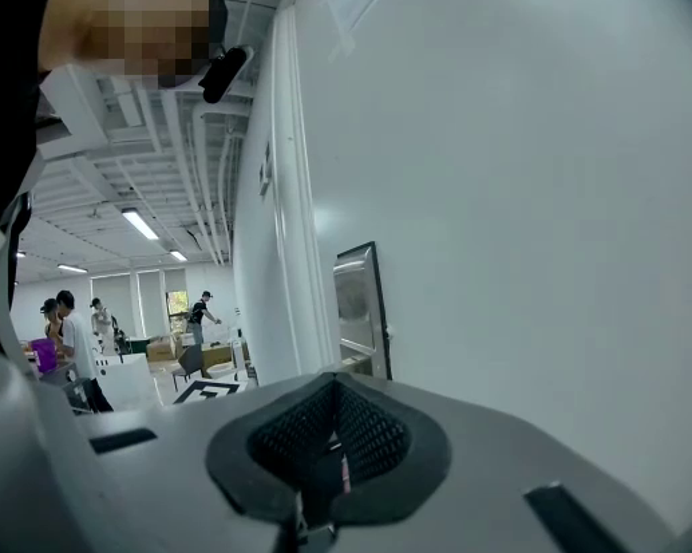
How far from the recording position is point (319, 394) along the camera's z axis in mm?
84

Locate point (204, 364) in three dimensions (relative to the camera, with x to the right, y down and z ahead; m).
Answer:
(-2.129, 1.352, 2.516)

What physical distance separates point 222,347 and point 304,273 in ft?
10.663

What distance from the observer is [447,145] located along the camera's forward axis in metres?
0.113

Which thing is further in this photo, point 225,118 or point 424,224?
point 225,118

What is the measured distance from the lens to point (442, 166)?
0.394 ft

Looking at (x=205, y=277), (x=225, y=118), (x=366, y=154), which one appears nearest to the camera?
(x=366, y=154)

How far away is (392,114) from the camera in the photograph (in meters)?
0.145

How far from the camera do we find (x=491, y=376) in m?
0.104

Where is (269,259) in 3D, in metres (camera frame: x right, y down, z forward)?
(-0.242, -0.055, 0.614)

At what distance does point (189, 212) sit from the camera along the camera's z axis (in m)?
2.655

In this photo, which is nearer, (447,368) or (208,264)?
(447,368)

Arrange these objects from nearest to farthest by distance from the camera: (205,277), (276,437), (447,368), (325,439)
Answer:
(276,437), (325,439), (447,368), (205,277)

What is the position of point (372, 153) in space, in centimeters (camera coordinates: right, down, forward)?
(2.7, -11.8, 17.5)

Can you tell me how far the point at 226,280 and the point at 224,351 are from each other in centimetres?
181.5

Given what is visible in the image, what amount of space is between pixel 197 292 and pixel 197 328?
784 mm

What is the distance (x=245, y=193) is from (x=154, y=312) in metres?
4.586

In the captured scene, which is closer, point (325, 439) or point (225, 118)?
point (325, 439)

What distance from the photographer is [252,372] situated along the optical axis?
81.33 inches

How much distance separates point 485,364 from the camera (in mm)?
108

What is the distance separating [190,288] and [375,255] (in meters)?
4.759

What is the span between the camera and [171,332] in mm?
3498

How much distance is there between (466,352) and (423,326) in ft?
0.124
